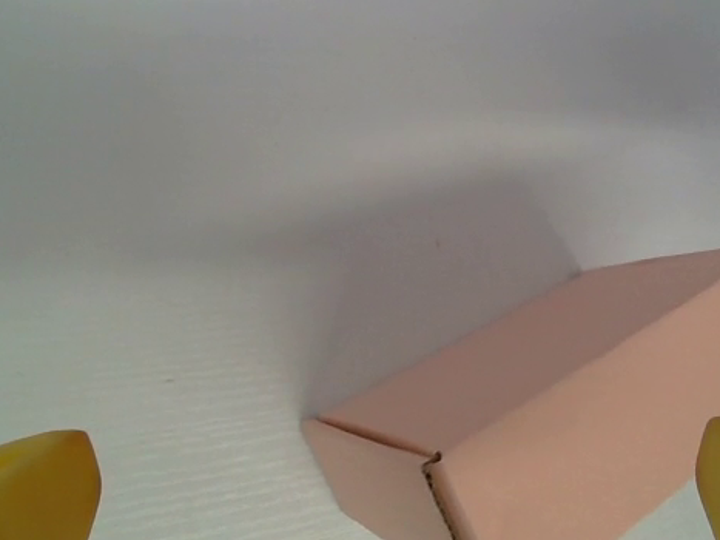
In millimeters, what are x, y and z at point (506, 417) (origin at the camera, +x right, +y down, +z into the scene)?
(35, 35, 145)

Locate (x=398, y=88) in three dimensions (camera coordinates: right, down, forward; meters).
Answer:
(0.018, -0.084, 0.274)

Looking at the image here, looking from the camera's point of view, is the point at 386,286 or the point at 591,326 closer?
the point at 591,326

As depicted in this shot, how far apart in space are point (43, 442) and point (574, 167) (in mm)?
277

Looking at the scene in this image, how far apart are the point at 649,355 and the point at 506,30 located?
0.662 ft

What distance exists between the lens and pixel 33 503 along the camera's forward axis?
83mm

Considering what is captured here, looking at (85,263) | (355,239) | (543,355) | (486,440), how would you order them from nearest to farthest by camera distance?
(486,440) < (543,355) < (85,263) < (355,239)

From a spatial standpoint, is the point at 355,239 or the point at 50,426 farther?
the point at 355,239

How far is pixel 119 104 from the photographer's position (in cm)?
22.9

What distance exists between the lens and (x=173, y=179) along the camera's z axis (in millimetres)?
232

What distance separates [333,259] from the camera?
0.250 metres

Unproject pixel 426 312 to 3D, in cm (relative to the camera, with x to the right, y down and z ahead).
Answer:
(2.9, 1.8, 26.1)

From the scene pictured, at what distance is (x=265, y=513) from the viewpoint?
0.226 metres

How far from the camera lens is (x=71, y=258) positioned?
0.706 feet

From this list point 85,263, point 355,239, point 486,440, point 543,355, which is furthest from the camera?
point 355,239

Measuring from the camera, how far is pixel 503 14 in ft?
0.997

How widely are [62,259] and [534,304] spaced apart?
0.192 meters

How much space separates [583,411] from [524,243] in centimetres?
14.3

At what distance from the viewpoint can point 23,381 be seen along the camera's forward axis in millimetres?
205

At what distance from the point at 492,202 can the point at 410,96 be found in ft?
0.206

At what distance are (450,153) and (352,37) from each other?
0.070m

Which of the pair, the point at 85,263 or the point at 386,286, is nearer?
the point at 85,263

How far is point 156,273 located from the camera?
0.738ft
